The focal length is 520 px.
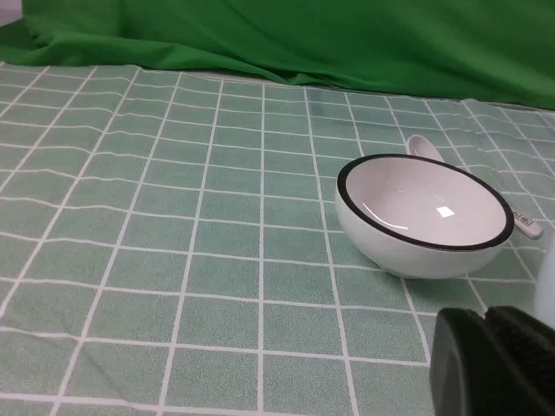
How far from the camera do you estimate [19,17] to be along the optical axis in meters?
0.689

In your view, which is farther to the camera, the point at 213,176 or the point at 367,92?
the point at 367,92

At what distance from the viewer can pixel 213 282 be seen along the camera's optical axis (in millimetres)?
330

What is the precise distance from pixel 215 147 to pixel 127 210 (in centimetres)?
12.2

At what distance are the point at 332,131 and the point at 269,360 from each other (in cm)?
30.2

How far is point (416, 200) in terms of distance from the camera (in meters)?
0.382

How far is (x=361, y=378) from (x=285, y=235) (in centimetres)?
12.8

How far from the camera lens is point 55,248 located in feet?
1.116

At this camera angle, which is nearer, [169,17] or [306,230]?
[306,230]

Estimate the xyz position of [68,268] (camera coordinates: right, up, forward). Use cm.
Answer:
(-13.0, -3.8, 32.6)

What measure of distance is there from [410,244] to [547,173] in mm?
290

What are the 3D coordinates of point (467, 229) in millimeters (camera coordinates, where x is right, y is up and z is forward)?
(128, -15, 354)

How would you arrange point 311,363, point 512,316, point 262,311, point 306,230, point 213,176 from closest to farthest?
point 512,316, point 311,363, point 262,311, point 306,230, point 213,176

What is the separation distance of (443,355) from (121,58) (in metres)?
0.571

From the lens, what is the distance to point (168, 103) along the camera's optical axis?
54.1cm

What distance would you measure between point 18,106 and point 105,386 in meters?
0.339

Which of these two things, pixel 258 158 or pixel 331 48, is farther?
pixel 331 48

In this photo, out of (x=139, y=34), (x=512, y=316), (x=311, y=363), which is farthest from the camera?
(x=139, y=34)

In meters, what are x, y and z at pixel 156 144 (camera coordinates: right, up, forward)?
(-0.108, 0.057, 0.467)

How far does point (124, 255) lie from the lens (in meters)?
0.342

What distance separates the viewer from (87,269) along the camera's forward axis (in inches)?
12.89

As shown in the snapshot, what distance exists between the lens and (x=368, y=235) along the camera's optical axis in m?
0.313

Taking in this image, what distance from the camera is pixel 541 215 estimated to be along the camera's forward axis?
1.454 feet
